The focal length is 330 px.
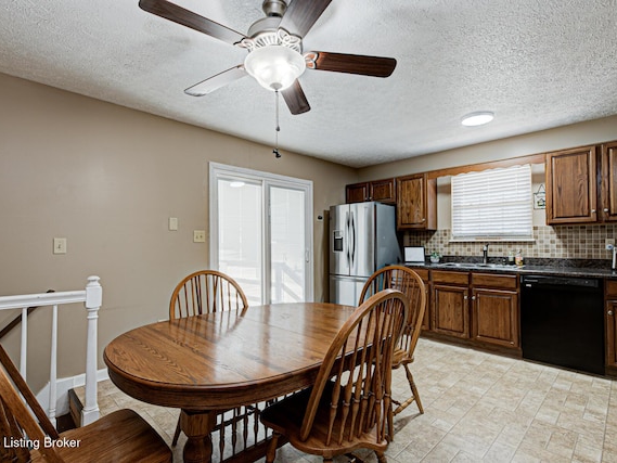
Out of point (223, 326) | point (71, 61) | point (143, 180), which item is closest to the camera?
point (223, 326)

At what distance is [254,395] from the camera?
3.68 ft

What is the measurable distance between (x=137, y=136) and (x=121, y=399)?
7.12 ft

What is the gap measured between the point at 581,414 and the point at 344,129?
3.03 metres

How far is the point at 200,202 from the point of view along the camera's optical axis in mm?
3401

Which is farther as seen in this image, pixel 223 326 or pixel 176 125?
pixel 176 125

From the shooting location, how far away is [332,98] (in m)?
2.77

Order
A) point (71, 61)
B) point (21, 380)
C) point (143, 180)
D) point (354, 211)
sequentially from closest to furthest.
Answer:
point (21, 380) < point (71, 61) < point (143, 180) < point (354, 211)

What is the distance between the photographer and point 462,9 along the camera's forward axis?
1.73 metres

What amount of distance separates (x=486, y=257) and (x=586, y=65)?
229cm

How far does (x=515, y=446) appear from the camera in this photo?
192cm

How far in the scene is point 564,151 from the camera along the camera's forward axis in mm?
3296

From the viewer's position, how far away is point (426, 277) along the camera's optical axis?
3911 mm

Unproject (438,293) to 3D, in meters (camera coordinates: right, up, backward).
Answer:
(1.49, -0.71, -3.81)

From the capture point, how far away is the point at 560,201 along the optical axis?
331 cm

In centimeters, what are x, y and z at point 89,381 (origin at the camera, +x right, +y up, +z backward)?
(-126, -86, -191)

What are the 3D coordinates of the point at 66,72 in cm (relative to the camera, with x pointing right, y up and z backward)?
(-170, 112, -233)

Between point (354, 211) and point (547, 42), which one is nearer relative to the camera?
point (547, 42)

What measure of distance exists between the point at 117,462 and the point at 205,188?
267 cm

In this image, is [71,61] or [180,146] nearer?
[71,61]

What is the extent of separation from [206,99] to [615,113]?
3694 mm

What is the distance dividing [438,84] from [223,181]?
2330 millimetres

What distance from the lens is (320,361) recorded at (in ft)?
4.27
